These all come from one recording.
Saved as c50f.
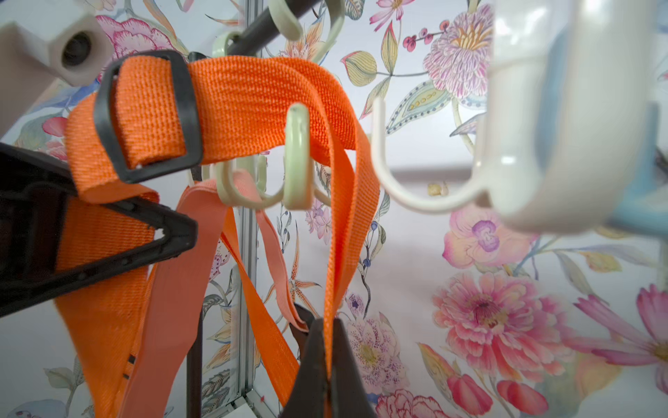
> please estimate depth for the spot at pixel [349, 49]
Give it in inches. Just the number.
15.7
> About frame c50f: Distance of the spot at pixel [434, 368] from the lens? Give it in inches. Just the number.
11.5
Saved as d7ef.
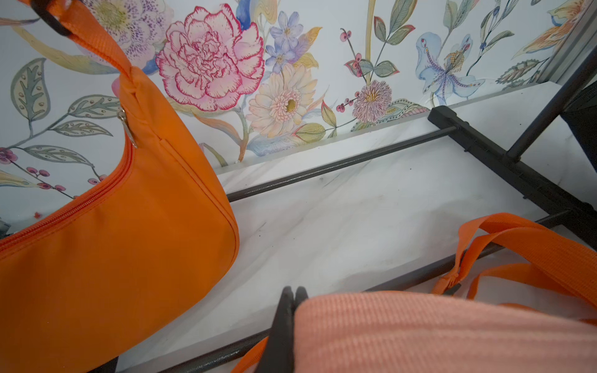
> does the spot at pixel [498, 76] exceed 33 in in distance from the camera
No
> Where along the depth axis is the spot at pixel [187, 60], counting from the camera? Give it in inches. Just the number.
11.5
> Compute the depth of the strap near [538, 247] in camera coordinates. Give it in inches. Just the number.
8.1
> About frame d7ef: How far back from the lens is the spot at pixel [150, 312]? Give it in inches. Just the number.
8.1
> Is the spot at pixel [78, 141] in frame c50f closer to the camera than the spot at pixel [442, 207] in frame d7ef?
Yes
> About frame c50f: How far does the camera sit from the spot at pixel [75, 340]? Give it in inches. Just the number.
4.4
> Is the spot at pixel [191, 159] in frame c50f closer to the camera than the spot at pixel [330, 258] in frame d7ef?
Yes
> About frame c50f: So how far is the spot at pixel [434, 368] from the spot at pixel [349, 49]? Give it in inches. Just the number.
18.1
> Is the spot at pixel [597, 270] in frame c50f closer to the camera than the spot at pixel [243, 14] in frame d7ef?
Yes
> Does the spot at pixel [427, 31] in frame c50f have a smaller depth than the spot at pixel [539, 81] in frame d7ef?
Yes
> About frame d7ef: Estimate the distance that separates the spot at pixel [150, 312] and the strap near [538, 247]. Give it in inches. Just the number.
15.2
